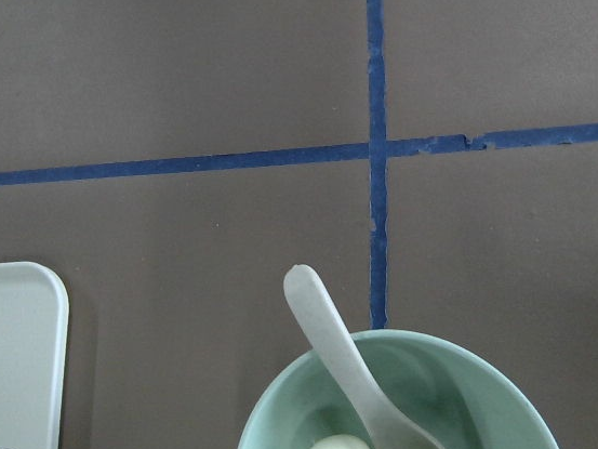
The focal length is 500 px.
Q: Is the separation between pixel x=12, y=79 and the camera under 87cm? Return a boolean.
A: true
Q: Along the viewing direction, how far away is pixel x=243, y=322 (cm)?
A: 29.2cm
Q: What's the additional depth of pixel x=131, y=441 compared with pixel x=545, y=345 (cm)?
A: 5.4cm
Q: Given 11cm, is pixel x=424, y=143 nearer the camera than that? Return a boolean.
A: false
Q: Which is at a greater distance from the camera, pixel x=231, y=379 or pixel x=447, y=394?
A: pixel x=231, y=379
